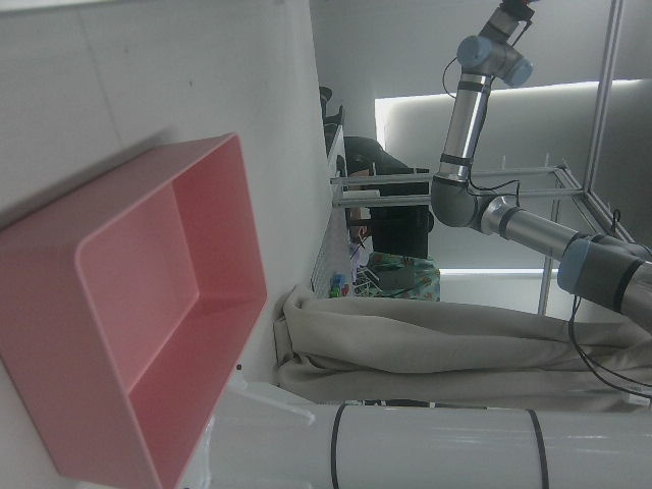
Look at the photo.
So how far away from us is the surface at (248,194) in this picture?
(A) 28.1 cm
(B) 59.6 cm
B
So how far away from us is the surface at (66,316) in this picture?
(A) 14.3 cm
(B) 30.8 cm
B
So how far away from us is the surface at (302,325) in this picture?
(A) 99.5 cm
(B) 53.8 cm
A
So how far away from us is the surface at (117,70) in this picture?
(A) 50.0 cm
(B) 87.4 cm
A
